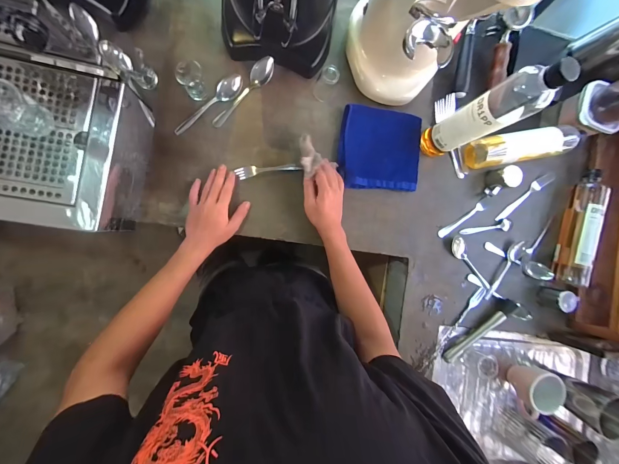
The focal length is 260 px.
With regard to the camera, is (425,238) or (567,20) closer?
(425,238)

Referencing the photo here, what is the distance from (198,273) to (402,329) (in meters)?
0.549

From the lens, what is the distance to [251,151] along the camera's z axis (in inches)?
21.10

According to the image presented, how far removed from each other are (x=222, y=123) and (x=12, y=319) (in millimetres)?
1485

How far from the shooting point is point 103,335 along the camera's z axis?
0.350 meters

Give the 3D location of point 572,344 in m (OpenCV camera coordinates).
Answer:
(0.589, 0.252, 0.587)

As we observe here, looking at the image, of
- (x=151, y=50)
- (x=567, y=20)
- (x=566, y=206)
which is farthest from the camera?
(x=567, y=20)

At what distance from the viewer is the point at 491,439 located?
2.108 ft

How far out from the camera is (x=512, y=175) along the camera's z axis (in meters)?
0.573

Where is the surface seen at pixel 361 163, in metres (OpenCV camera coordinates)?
(0.111, -0.146, 0.557)

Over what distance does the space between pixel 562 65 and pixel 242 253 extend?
104.7 centimetres

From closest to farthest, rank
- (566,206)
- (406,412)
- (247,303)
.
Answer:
(406,412), (247,303), (566,206)

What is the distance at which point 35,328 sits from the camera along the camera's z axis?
126.1cm

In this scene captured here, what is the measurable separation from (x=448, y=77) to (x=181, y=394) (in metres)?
0.745

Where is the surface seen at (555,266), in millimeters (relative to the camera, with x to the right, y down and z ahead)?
(593, 83, 633)

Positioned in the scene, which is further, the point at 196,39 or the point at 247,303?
the point at 196,39

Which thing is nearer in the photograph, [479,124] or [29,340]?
[479,124]

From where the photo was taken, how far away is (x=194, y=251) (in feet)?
1.553

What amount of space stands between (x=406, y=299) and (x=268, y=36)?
0.611 meters

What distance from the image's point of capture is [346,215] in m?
0.582

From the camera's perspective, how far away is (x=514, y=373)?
2.004ft

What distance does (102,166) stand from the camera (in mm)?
357

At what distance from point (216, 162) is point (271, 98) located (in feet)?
0.567
